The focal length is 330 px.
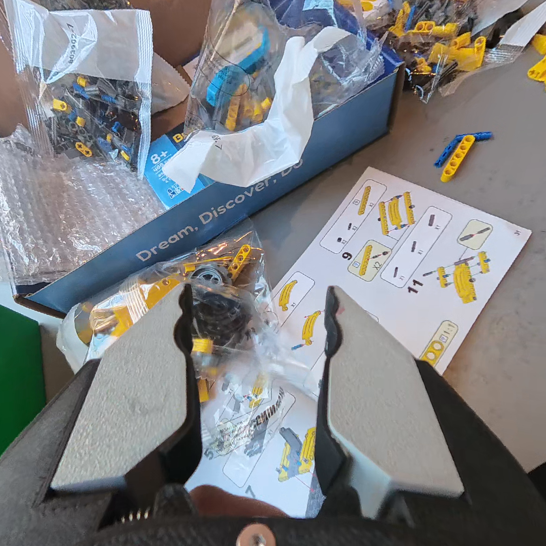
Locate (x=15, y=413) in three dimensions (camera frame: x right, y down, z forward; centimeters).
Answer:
(-19.1, 10.5, 22.1)

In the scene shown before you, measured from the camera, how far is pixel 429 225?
0.257 meters

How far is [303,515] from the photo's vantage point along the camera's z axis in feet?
0.594

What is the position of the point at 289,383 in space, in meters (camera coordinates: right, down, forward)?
(0.011, 0.079, 0.220)

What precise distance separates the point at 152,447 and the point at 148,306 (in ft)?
0.483

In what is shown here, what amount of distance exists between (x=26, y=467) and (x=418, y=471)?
7.7cm

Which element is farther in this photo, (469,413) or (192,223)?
(192,223)

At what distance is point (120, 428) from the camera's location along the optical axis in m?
0.066

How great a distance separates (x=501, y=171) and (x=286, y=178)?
16.1 centimetres

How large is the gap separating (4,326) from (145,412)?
25.8 cm

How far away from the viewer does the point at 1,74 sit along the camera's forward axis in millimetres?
332

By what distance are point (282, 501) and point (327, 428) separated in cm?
15.8

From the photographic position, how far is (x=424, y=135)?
11.54 inches

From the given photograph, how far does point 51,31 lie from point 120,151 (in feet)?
0.306

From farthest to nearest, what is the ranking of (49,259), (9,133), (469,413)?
1. (9,133)
2. (49,259)
3. (469,413)

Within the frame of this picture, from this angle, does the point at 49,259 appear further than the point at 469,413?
Yes

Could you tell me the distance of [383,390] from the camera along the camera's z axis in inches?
3.12

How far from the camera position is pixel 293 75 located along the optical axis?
0.578 feet

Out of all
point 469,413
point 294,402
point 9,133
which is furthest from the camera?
point 9,133

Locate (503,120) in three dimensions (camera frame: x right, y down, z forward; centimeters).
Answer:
(17.9, -11.4, 28.4)

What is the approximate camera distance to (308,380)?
0.218m

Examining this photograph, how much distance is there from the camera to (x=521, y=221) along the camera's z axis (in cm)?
24.5

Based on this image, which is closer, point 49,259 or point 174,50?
point 49,259
